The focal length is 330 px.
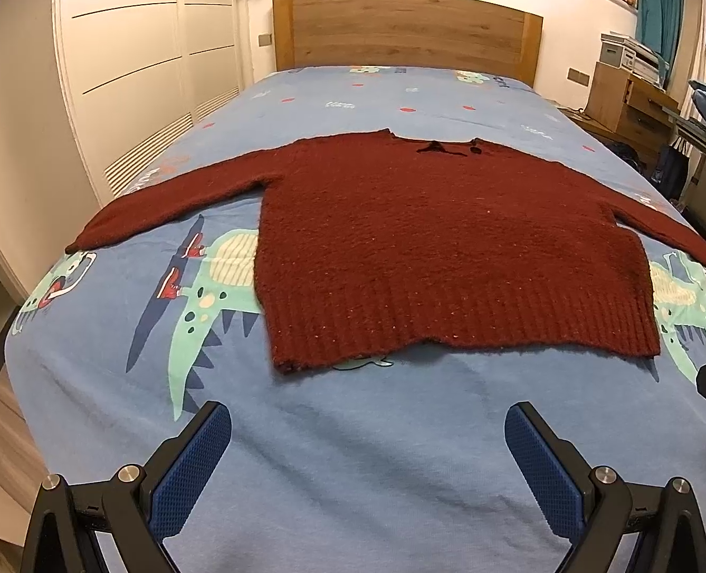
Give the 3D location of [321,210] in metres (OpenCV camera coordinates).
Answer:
(-0.036, -0.086, 0.360)

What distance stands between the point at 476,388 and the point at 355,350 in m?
0.093

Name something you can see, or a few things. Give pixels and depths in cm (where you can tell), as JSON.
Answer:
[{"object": "bed", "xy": [364, 507], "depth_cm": 16.8}, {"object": "wooden headboard", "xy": [407, 30]}, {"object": "dark red knitted sweater", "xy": [444, 249], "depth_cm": 30.4}]

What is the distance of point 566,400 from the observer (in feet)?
0.652

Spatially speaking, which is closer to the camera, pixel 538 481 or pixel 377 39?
pixel 538 481

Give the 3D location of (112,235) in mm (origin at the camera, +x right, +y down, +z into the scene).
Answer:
(-362, -85, 393)

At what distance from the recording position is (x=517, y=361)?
226 millimetres

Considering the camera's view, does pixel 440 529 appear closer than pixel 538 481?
No

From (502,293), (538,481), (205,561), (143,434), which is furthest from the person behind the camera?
(502,293)

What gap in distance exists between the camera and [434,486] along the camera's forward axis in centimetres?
17.1

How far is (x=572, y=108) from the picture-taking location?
4.946 ft

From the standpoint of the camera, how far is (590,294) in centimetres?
25.7

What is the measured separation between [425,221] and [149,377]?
31.0 cm

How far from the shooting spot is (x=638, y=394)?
19.1cm

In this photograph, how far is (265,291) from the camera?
281mm

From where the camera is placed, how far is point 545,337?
0.749 feet

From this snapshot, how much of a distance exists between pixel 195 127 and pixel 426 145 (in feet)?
2.145

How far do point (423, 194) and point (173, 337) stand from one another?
12.29 inches
